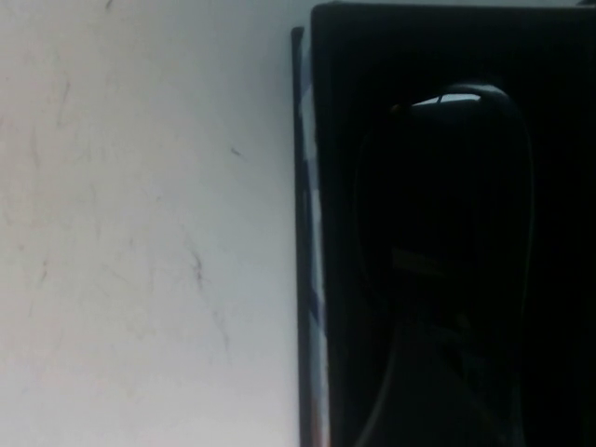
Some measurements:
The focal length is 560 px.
[request] Which has the larger depth value, point <340, 62> or point <159, 393>?
[reply] point <159, 393>
[request] From this vantage point, how far off is point <203, 316>, in centimetres? Number only.
[reply] 15.8
[request] Point <150, 291> is how far from the camera, in centimetres? Number only.
[reply] 15.7
[request] Can you tell how much farther the camera is from point <256, 178> than from point <387, 349>, in centimetres? Number only.
[reply] 2.5
[request] From point <387, 349>, how far is point <494, 52>, in centimetres? Number only.
[reply] 7.6
[request] Quick one: depth of point <494, 52>, in centimetres? Number only.
[reply] 13.7
[request] How far is it from point <203, 316> over to point <150, 291>, in centimetres? Number only.
[reply] 1.6
